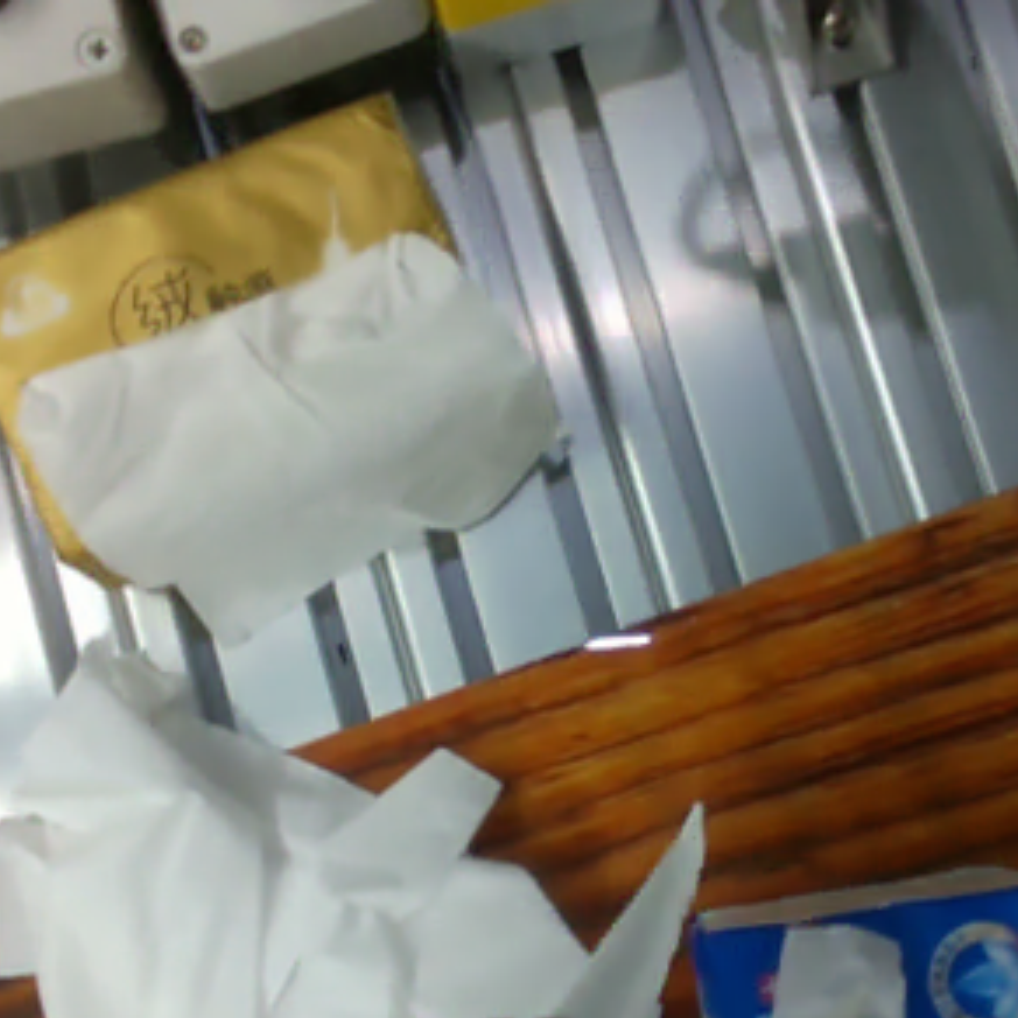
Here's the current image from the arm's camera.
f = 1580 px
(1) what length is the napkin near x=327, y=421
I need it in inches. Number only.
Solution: 5.1
